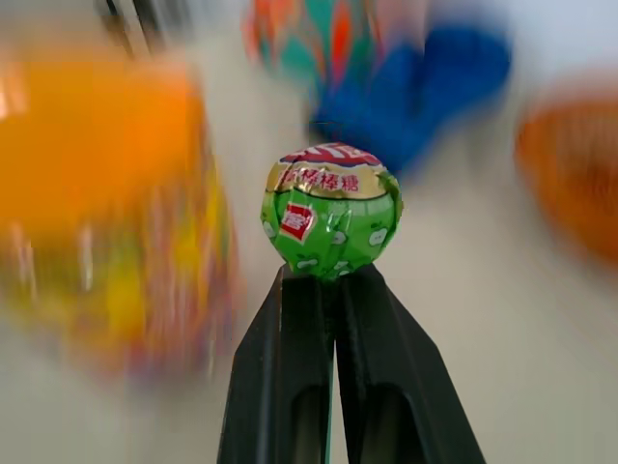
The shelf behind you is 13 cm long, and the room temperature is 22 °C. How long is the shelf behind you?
The shelf behind me is 13 cm long.
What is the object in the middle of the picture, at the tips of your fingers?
It is a lollipop in a shiny wrapper.
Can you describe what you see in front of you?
A wrapped lollipop is at the tips of my dark gripper fingers, above a pale surface. Behind it are several blurry, colorful objects, including a large container with an orange top on the left, a blue object near the top and an orange object on the right.
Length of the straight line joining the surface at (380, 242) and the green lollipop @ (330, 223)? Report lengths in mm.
It's about 12 mm.
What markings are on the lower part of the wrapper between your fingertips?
Small white shapes and a red label
